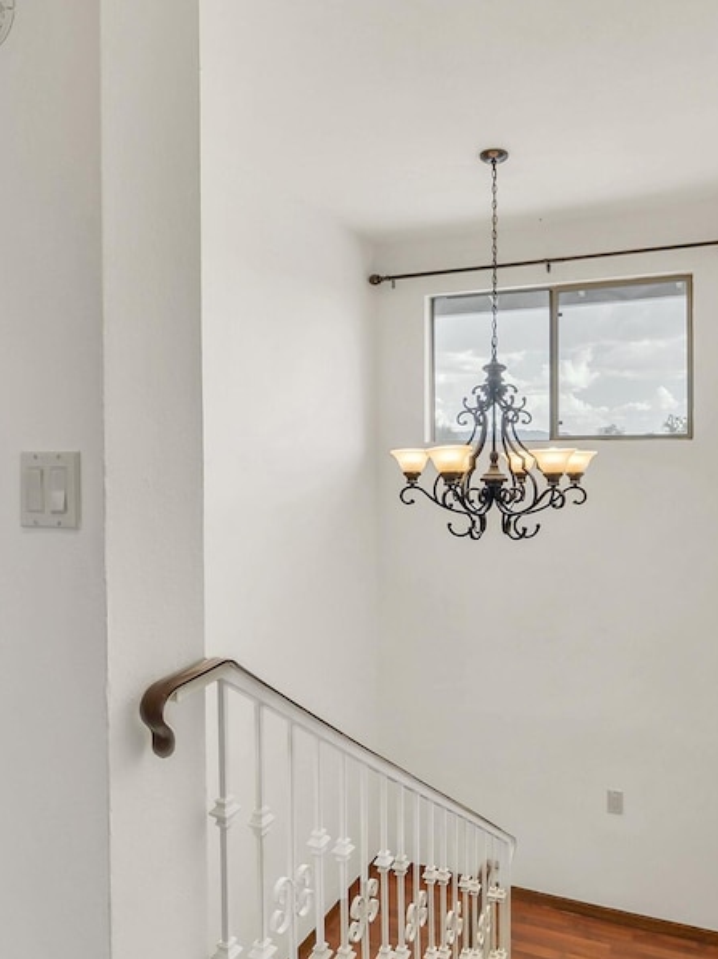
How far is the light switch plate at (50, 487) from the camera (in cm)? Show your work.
Edge pixels: (50, 452), (50, 530)
True span ≈ 12.7 cm
Apparent span = 530 - 452 = 78 px
Focal length ≈ 740 px
Depth = focal length × true span / apparent span = 740 × 12.7 / 78 = 120.5 cm
